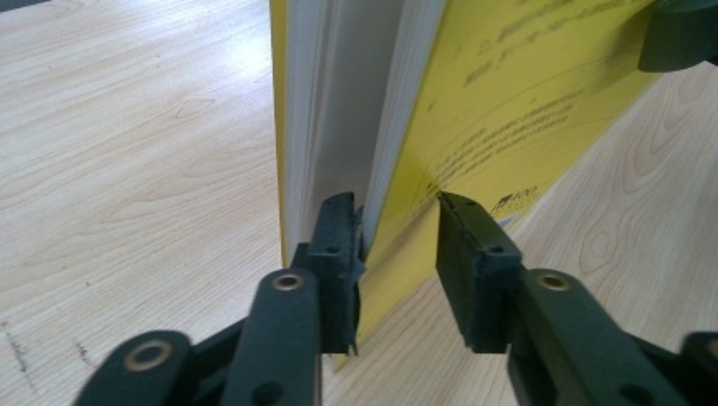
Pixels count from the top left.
Estimate the distance between the camera and the point at (180, 115).
[A] 270 mm
[B] 594 mm
[C] 123 mm
Answer: [A]
Estimate the distance between the camera and the point at (136, 43).
[A] 668 mm
[B] 307 mm
Answer: [B]
Estimate the distance between the camera and the point at (141, 278).
[A] 297 mm
[B] 136 mm
[C] 201 mm
Answer: [C]
